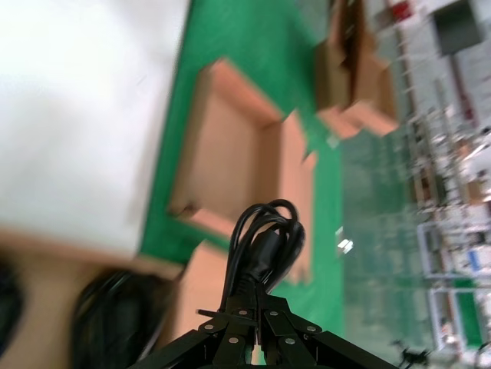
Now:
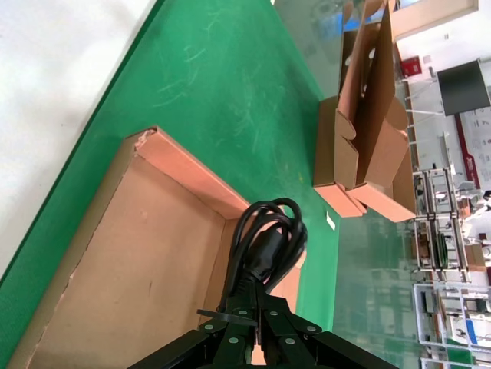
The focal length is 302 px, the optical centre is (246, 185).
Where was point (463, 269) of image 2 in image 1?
[463, 205]
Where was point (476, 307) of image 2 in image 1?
[477, 239]
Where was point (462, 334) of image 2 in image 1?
[466, 265]
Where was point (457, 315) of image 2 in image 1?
[460, 249]
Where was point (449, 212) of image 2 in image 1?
[448, 154]
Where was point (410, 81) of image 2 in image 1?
[401, 26]
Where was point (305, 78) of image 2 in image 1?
[301, 28]
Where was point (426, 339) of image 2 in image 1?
[433, 273]
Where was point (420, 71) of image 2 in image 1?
[410, 15]
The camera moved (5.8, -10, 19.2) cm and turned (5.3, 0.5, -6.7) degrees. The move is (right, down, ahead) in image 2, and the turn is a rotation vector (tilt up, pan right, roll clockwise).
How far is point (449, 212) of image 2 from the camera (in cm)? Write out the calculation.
Match in image 1: (448, 154)
Lens distortion: small
Corrected for the turn = (448, 154) rotated by (-5.3, -0.5, 6.7) degrees = (444, 205)
Parallax in y = 205 - 212 = -7 px, too small to triangulate
Estimated depth ≈ 479.8 cm
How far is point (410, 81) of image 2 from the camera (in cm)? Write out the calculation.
Match in image 1: (401, 26)
Lens distortion: small
Corrected for the turn = (401, 26) rotated by (-5.3, -0.5, 6.7) degrees = (407, 78)
Parallax in x = 407 - 410 = -3 px, too small to triangulate
Estimated depth ≈ 607.5 cm
